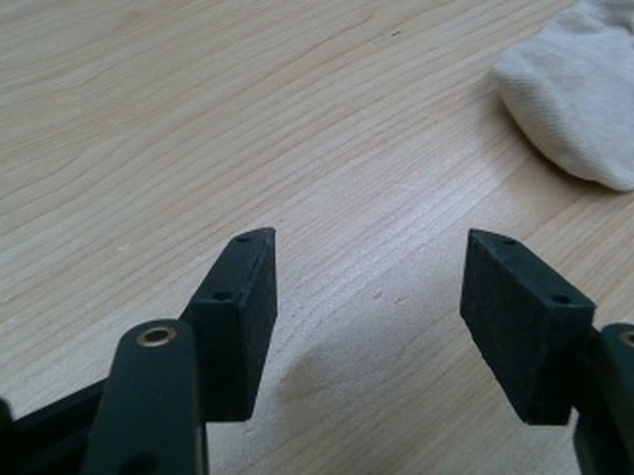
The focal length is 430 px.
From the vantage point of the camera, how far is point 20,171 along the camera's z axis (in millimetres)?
175

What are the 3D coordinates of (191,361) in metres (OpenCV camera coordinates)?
(-0.018, 0.018, 0.061)

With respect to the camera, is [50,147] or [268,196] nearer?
[268,196]

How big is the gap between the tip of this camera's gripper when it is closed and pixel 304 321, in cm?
3.0

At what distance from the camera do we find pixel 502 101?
0.18 m

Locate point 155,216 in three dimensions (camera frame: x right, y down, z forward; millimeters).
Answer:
(-58, -8, 157)

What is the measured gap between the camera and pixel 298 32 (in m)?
0.22

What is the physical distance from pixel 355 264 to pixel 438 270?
2.7 cm

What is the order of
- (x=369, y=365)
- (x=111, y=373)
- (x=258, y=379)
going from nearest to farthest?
(x=111, y=373) < (x=258, y=379) < (x=369, y=365)

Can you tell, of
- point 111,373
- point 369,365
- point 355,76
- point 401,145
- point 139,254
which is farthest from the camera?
point 355,76

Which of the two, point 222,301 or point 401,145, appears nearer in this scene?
point 222,301

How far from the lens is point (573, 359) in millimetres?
69

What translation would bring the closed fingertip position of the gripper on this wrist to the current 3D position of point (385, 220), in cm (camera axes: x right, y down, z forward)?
(1.1, -1.3, 3.6)

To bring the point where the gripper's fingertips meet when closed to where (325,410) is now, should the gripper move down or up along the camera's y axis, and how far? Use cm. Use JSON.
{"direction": "down", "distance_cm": 3.9}

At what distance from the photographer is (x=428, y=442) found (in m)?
0.11

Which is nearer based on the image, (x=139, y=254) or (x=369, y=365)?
(x=369, y=365)

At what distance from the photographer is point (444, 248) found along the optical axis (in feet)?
0.47

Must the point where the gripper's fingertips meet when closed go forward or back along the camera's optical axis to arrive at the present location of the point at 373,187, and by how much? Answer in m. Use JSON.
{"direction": "forward", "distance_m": 0.045}

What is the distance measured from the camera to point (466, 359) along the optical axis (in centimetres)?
12.1

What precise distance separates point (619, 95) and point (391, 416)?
0.15 meters

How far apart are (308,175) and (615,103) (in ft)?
0.39

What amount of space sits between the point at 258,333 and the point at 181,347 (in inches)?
0.85

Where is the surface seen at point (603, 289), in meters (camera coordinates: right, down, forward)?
(0.089, 0.016, 0.130)

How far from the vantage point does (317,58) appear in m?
0.21

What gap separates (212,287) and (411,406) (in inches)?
2.70

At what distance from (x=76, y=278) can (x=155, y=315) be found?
0.03 metres

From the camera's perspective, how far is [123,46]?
0.734ft
